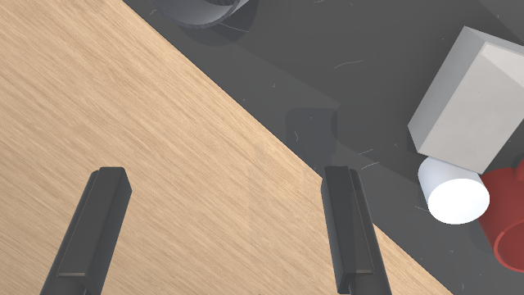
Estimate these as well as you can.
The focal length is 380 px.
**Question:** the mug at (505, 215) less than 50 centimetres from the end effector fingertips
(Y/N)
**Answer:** Y

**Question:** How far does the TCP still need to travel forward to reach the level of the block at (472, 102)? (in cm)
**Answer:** The block at (472, 102): 16.3 centimetres.

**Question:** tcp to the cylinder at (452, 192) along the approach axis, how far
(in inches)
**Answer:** 5.7 inches ahead.

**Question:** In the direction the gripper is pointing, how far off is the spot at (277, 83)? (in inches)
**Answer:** 9.6 inches ahead.

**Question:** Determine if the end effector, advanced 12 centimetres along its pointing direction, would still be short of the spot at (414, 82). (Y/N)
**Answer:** Y

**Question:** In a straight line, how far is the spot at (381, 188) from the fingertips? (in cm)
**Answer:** Close to 34.0 centimetres.

